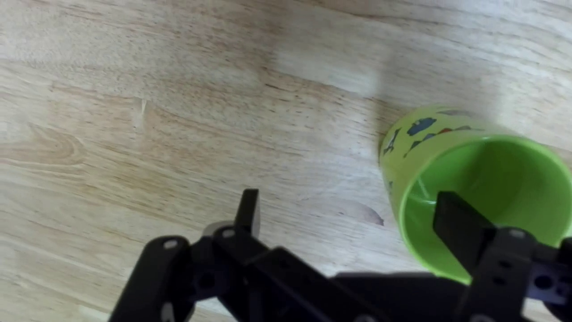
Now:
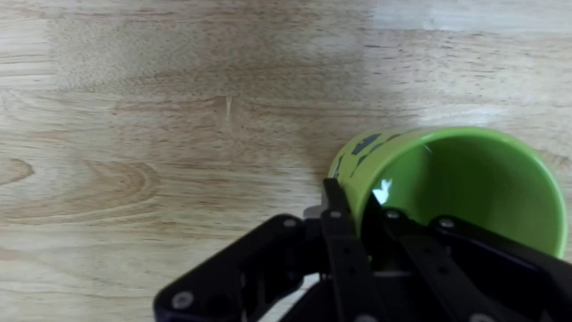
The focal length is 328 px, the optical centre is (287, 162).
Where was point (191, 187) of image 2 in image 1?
[109, 164]
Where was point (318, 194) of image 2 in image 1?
[209, 196]
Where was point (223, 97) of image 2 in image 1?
[139, 99]
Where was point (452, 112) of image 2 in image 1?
[332, 160]
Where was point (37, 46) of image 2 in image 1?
out of view
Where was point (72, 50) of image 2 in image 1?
[17, 28]
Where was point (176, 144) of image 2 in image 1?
[99, 127]
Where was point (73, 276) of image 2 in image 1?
[20, 205]
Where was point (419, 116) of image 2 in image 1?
[302, 156]
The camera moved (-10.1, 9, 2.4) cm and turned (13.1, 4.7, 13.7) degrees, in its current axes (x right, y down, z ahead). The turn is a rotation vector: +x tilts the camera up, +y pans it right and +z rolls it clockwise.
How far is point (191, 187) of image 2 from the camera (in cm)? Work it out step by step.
Match in image 1: (109, 164)
Lens distortion: small
Without the rotation = (109, 164) rotated by (-13.1, -4.7, -13.7) degrees = (79, 292)
Disparity in x = 79 - 191 = -112 px
Pixels from centre = 79 - 287 = -208 px
Depth = (focal length * move right - pixels from centre * move ahead) / disparity = (328 * (-10.1) - (-208) * 2.4) / (-112) = (-3312.8 - (-499.2)) / (-112) = -2813.6 / (-112) = 25.1 cm
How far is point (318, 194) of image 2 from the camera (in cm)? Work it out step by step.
Match in image 1: (209, 196)
Lens distortion: small
Without the rotation = (209, 196) rotated by (-13.1, -4.7, -13.7) degrees = (195, 299)
Disparity in x = 195 - 318 = -123 px
Pixels from centre = 195 - 287 = -92 px
Depth = (focal length * move right - pixels from centre * move ahead) / disparity = (328 * (-10.1) - (-92) * 2.4) / (-123) = (-3312.8 - (-220.8)) / (-123) = -3092 / (-123) = 25.1 cm
